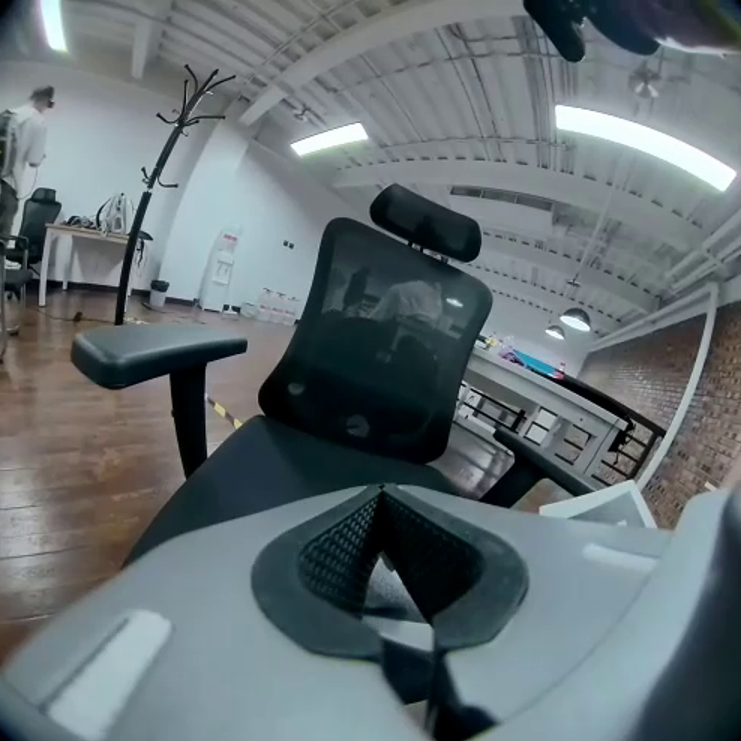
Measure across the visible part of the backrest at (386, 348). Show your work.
True size ≈ 42.3 cm
Edge pixels: (303, 315), (461, 378)
Size in the image = √((461 - 303)² + (378 - 315)²) = 170 px
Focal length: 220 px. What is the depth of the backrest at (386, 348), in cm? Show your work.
Distance = focal length × true size / size in the image = 220 × 42.3 / 170 = 54.7 cm
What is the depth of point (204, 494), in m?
0.21
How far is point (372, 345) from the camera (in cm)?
53.3
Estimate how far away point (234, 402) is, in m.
1.20
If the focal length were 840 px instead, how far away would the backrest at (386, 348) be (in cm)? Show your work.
Distance = focal length × true size / size in the image = 840 × 42.3 / 170 = 209.0 cm
